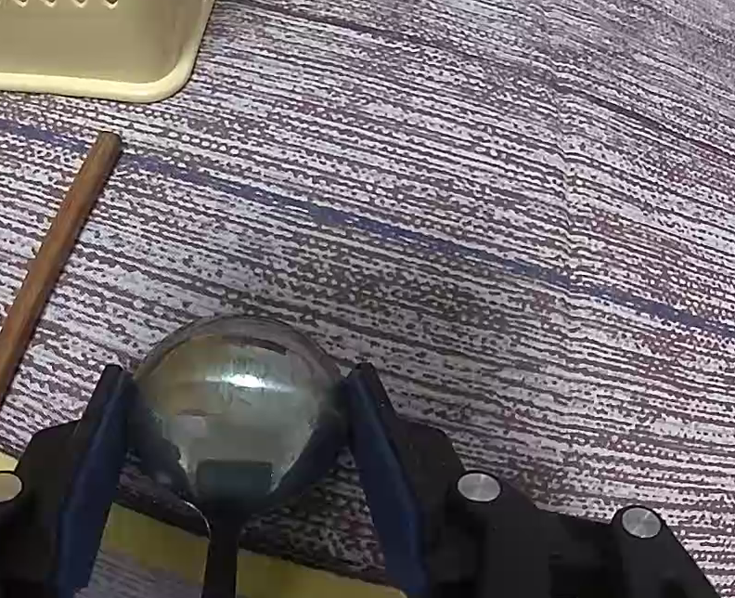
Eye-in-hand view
Prompt: What's the depth of point 591,159 in this frame?
Response: Estimated at 0.175 meters.

Prompt: Which is closest to the camera between point 648,4 and point 166,244?
Response: Closer: point 166,244

Prompt: Calculate the distance from point 13,184 to point 166,244.
Response: Close to 0.050 meters.

